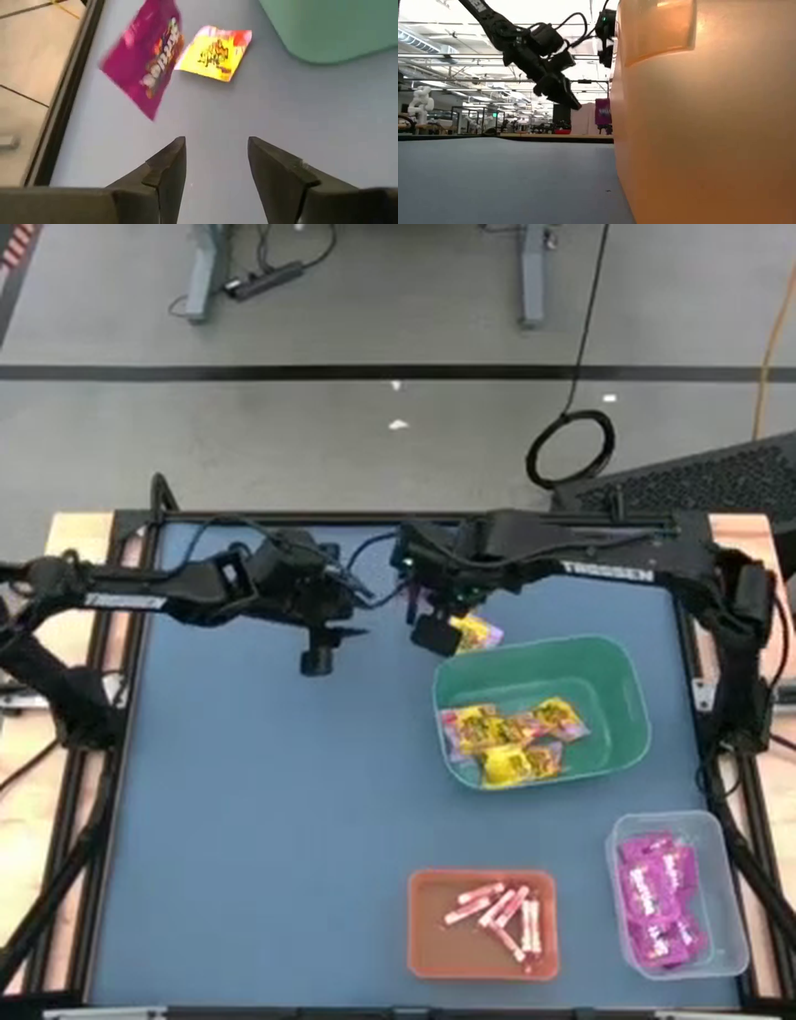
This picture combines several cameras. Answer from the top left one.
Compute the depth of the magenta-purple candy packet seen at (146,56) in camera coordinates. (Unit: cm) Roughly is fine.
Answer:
14
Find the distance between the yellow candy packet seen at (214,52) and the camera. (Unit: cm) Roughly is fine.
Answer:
26
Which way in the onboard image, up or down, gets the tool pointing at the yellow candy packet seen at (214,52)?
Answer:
up
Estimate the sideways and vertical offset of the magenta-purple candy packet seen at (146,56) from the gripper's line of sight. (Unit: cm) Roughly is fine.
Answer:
left 5, up 4
